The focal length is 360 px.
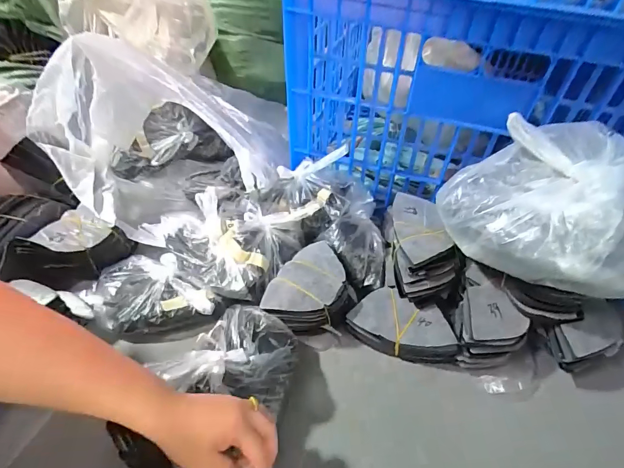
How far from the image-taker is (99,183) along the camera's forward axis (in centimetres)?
68.9

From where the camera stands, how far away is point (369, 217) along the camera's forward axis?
0.685m

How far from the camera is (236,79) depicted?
3.098 feet

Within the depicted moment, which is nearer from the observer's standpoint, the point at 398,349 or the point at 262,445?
the point at 262,445

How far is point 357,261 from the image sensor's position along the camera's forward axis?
635 millimetres

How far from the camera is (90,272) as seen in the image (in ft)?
2.112

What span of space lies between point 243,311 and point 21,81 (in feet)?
2.458

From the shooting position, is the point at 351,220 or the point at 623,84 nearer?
the point at 623,84

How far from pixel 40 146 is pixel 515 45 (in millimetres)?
762

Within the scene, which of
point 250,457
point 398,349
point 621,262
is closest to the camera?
point 250,457

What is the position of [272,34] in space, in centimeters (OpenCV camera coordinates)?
(-9.9, -51.4, 93.6)

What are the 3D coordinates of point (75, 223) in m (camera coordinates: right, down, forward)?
(-0.408, -0.018, 0.647)

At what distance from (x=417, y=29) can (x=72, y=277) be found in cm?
68.5

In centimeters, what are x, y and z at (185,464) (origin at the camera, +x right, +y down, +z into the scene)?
(-11.7, 21.5, 34.3)

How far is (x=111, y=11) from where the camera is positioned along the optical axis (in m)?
0.761

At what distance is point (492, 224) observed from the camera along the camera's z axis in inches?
18.51

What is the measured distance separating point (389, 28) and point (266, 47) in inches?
20.34

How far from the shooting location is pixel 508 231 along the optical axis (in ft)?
1.499

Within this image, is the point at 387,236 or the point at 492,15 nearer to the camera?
the point at 492,15

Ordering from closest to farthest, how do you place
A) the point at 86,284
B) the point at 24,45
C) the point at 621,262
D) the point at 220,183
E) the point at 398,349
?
the point at 621,262, the point at 398,349, the point at 86,284, the point at 220,183, the point at 24,45

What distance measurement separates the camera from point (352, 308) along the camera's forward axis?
591mm

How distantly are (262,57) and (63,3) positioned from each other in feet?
1.401

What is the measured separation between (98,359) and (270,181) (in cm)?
45.7
